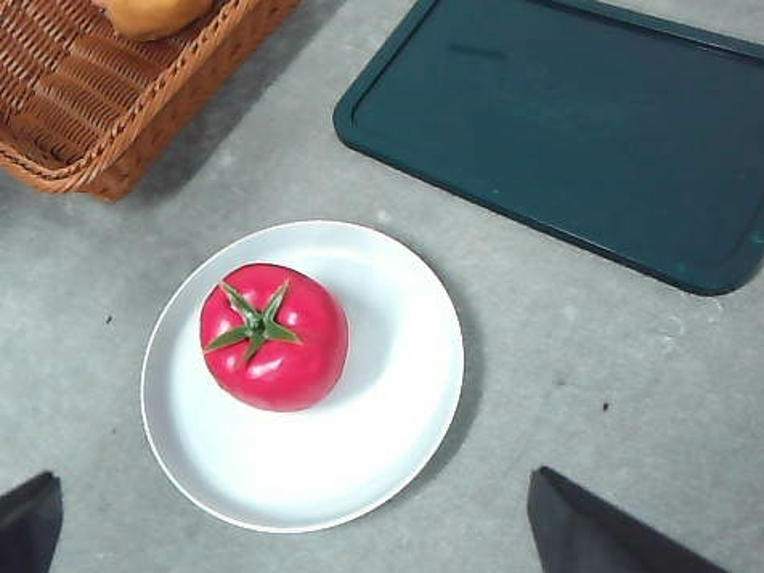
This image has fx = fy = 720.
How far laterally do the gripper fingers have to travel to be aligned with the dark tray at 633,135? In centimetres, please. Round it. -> 20 centimetres to the right to line up with the dark tray at 633,135.
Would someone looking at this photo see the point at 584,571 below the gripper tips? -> Yep.
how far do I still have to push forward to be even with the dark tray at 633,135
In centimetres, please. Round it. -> Around 33 centimetres to go.
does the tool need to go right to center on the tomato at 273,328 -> Nope.
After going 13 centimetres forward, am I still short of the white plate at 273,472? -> Yep.
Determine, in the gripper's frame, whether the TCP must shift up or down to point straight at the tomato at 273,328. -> In gripper coordinates, the vertical direction toward the tomato at 273,328 is down.
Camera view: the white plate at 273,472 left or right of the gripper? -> Left!
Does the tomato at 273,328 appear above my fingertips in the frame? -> Yep.
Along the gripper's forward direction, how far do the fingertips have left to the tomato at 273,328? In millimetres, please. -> About 236 millimetres along the axis.
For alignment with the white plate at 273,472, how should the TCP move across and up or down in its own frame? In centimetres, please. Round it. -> The in-plane displacement from the gripper axis to the white plate at 273,472 amounts to 1 centimetre to the left and 15 centimetres down.
